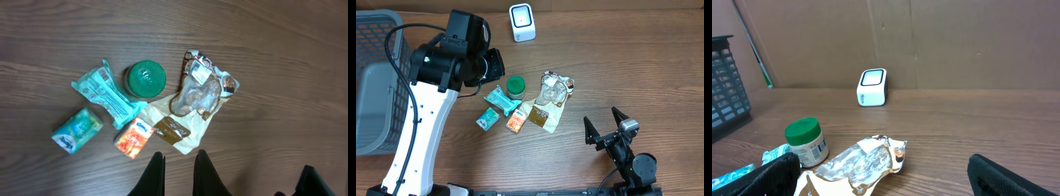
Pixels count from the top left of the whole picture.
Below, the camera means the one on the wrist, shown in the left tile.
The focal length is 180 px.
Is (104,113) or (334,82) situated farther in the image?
(334,82)

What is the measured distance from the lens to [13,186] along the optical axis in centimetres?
31.4

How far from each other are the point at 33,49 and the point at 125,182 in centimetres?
31.5

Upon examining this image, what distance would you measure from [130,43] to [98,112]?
0.156 meters

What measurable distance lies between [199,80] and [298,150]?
0.468m

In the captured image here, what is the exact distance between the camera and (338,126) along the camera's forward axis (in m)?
0.670

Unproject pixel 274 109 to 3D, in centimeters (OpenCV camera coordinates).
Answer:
(30.2, 3.2, 53.6)

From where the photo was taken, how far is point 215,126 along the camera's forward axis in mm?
462

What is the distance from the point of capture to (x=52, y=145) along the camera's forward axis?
0.331m

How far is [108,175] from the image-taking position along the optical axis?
373 mm

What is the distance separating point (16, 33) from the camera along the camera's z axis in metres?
0.299

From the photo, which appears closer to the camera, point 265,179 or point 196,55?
point 196,55

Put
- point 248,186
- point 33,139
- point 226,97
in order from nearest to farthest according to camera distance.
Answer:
point 33,139
point 226,97
point 248,186

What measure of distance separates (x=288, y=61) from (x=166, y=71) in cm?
40.3

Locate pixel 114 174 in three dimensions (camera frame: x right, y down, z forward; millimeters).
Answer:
(-128, 162, 377)

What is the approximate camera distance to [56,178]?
1.107 ft

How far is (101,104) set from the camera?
0.327 m
